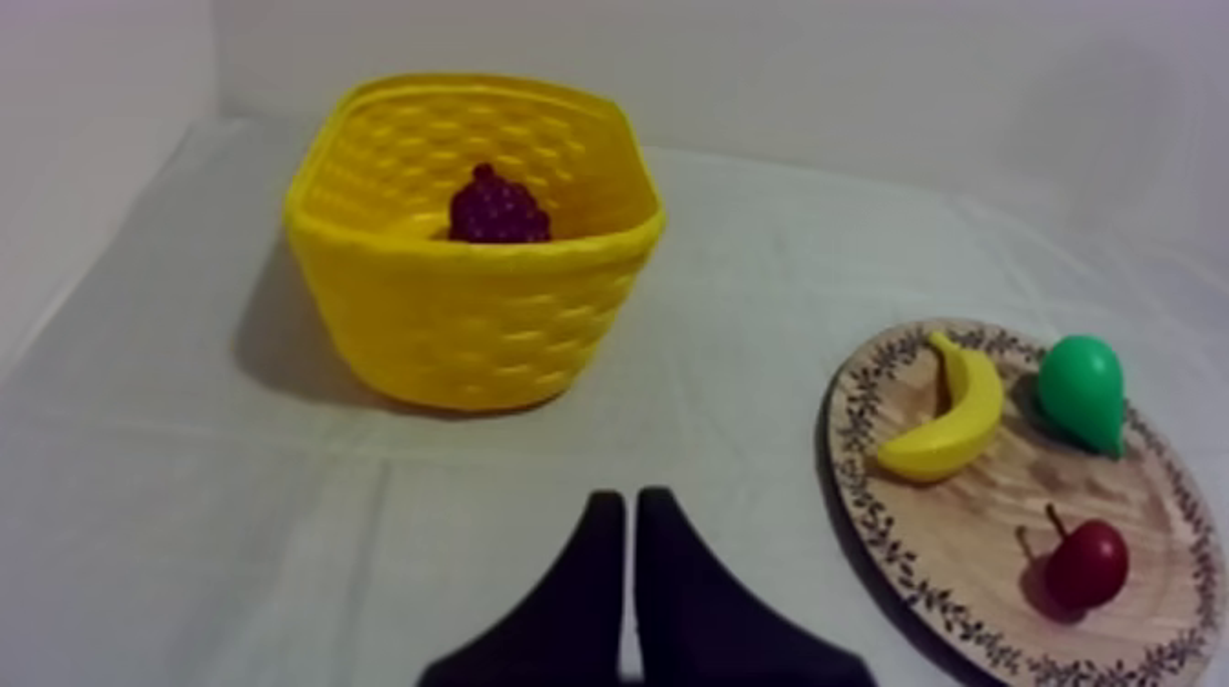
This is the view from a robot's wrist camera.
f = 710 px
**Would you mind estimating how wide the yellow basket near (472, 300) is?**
The yellow basket near (472, 300) has a width of 0.176 m.

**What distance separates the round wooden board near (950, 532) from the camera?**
The round wooden board near (950, 532) lies at roughly 0.358 m from the camera.

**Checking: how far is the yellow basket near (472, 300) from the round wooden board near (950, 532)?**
The yellow basket near (472, 300) and the round wooden board near (950, 532) sit about 0.286 m from each other.

